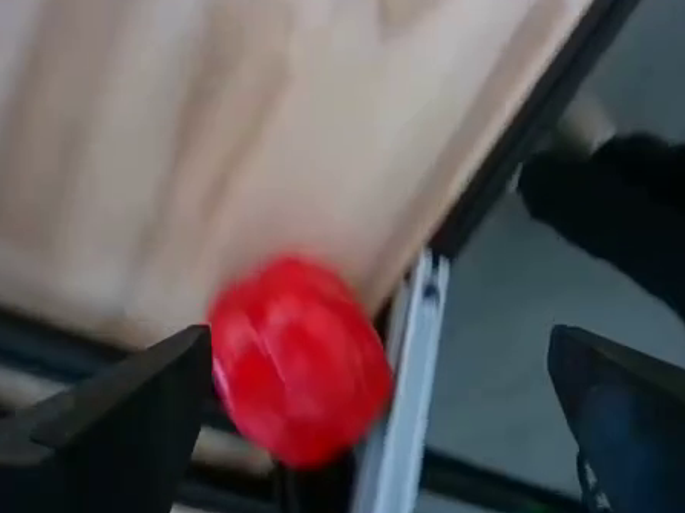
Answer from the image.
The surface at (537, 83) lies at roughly 0.235 metres from the camera.
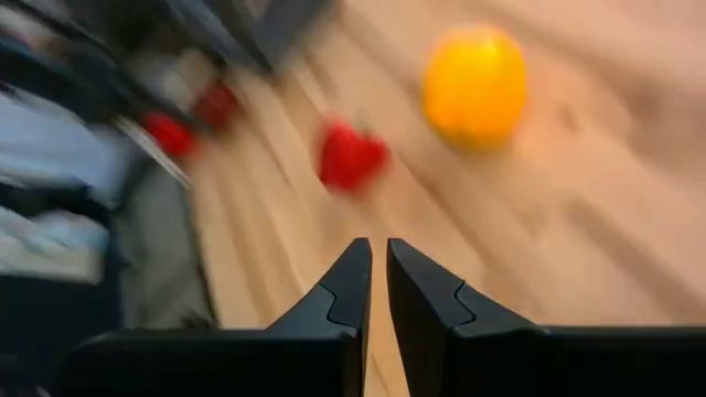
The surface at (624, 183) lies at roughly 0.232 metres from the camera.
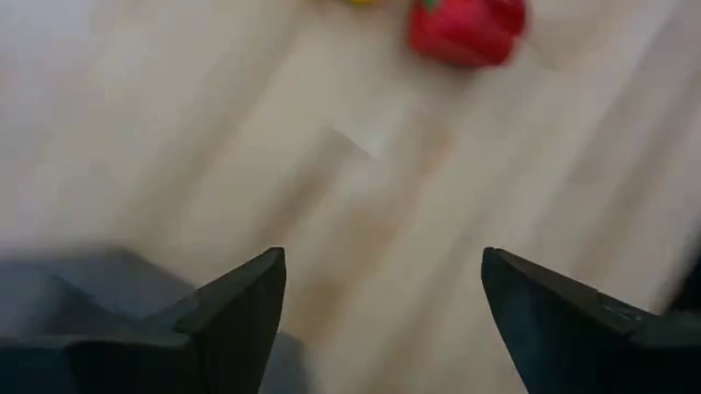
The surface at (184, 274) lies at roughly 0.247 metres from the camera.
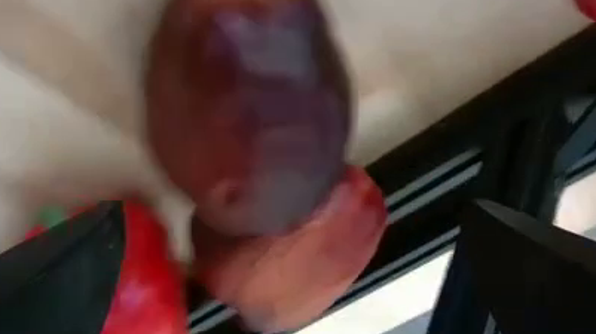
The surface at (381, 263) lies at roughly 0.259 metres from the camera.
